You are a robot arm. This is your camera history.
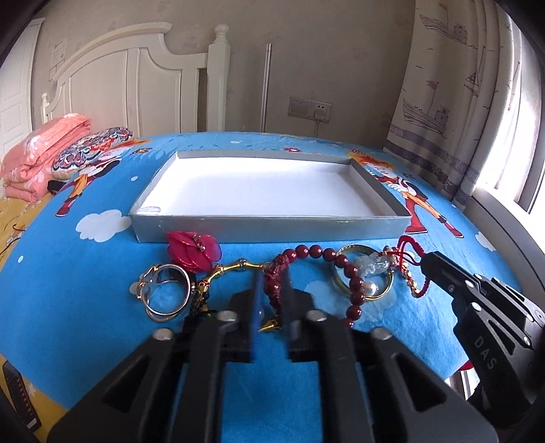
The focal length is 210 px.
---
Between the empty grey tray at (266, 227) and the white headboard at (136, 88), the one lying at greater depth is the white headboard.
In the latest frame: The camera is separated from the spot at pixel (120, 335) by 103 millimetres.
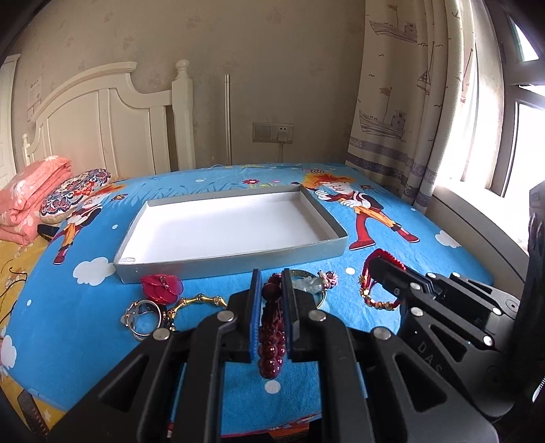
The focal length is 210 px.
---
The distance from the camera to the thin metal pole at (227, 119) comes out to 736 millimetres.
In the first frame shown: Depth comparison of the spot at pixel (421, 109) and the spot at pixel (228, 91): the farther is the spot at pixel (228, 91).
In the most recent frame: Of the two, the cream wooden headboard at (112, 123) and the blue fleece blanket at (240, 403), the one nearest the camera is the blue fleece blanket.
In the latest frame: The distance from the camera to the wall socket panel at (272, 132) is 852 millimetres.
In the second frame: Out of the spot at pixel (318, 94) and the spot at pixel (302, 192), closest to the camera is the spot at pixel (302, 192).
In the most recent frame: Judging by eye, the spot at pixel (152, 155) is 823 millimetres from the camera.
